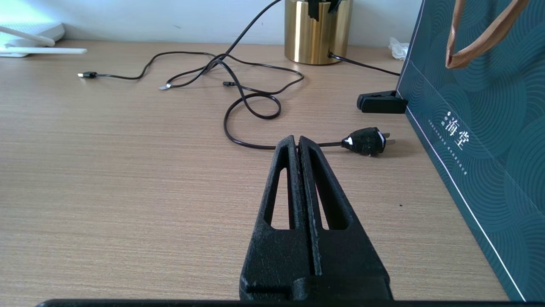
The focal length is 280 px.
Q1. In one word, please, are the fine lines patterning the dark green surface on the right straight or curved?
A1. Curved

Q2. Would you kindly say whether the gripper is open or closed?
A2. The gripper is closed, with its fingertips together.

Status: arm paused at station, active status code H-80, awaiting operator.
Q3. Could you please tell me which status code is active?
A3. Status code H-80

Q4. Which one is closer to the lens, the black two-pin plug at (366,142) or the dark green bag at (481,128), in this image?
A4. The dark green bag

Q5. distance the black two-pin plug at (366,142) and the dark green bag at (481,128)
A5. Approx. 3.9 inches

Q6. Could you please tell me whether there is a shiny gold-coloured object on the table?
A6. Yes, there is a shiny gold-coloured object towards the back of the table.

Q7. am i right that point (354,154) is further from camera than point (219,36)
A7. Nope

